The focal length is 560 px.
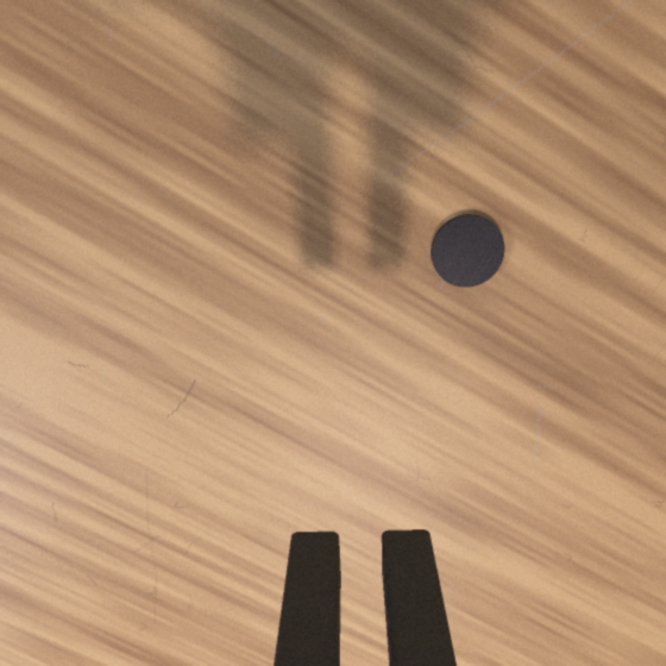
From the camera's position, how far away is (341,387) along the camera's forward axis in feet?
0.55

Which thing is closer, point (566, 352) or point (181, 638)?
point (566, 352)

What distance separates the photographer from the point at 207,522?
0.18 meters

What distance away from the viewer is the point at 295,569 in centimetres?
9.3

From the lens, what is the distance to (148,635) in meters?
0.20

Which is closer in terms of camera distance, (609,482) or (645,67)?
(645,67)

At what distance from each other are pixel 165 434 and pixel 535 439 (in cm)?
11.2

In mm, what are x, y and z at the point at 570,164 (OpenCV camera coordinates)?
(61, -43, 145)

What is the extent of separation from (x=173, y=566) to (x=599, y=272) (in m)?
0.16

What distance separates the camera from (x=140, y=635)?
19.7 centimetres

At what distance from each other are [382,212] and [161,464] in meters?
0.10

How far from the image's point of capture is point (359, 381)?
0.542 feet

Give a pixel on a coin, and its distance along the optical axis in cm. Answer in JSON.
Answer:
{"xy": [467, 250], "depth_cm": 15.1}

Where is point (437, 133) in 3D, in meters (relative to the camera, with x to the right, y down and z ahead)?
(0.027, -0.051, 0.144)

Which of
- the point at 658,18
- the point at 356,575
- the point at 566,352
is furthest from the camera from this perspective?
the point at 356,575

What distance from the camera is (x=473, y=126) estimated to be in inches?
5.63

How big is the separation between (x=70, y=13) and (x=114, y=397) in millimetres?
103

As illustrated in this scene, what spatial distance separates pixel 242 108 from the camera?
5.66 inches
